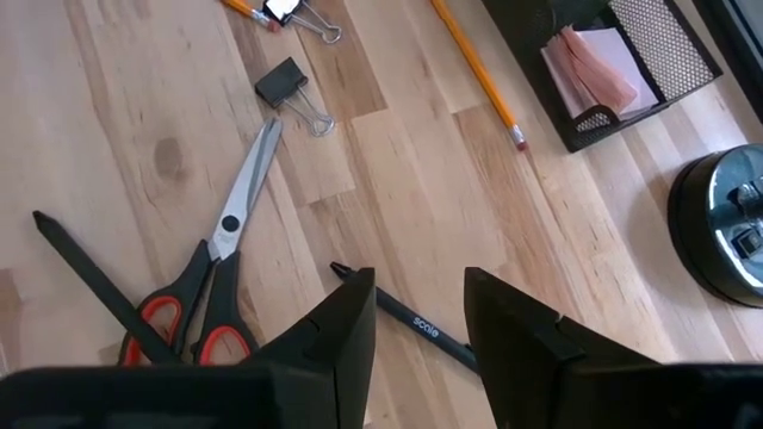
### Would a rightward swipe starting at the scissors at column 216, row 256, as seen by the camera, head toward the orange pencil at column 472, row 58?
A: no B: yes
B: yes

### Viewed from the camera, which direction does the black pen at column 459, row 350 move if it trades places with the scissors at column 216, row 256: right or left?
A: right B: left
B: left

### With pixel rows counted downward from the top edge, which has the larger row number, the scissors at column 216, row 256 or the orange pencil at column 472, row 58?
A: the orange pencil B: the scissors
B: the scissors

### Measuring distance in pixels from the image's bottom edge, which of the scissors at column 216, row 256 or the orange pencil at column 472, row 58 is farther?
A: the scissors B: the orange pencil
B: the orange pencil

